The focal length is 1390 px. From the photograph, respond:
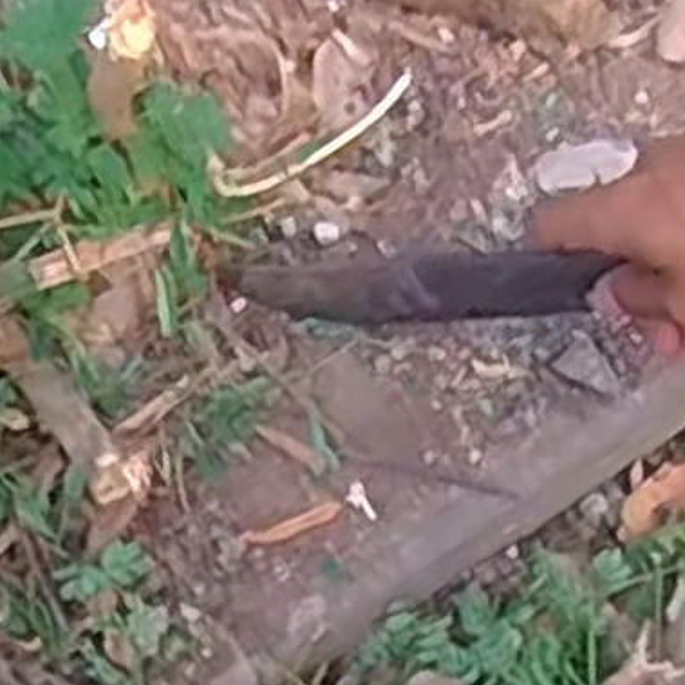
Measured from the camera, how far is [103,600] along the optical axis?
1.787ft

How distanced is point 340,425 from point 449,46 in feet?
0.674

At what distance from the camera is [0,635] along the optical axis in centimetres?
54.8

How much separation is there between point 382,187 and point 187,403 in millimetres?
147

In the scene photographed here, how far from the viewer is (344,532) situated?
573 millimetres

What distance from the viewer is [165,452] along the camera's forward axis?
0.580m

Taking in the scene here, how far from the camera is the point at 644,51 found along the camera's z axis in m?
0.686

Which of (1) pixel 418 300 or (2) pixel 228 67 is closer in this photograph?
(1) pixel 418 300

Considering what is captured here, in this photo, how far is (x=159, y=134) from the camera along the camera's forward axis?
1.873 feet

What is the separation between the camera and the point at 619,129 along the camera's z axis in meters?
0.661

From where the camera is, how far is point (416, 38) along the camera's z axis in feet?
2.234

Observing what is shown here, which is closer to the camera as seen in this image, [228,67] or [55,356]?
[55,356]

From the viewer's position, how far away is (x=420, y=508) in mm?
582

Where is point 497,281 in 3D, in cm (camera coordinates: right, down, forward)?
(6.1, -2.4, 54.6)

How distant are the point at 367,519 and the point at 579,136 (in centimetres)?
21.4

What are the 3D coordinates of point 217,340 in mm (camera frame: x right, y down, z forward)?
(-54, -1, 599)

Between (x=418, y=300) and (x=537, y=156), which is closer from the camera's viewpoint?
(x=418, y=300)

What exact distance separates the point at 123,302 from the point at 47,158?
7.4 cm

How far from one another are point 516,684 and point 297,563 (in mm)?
123

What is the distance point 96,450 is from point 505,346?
0.618 ft

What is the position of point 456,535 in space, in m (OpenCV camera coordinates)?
(0.048, 0.082, 0.586)
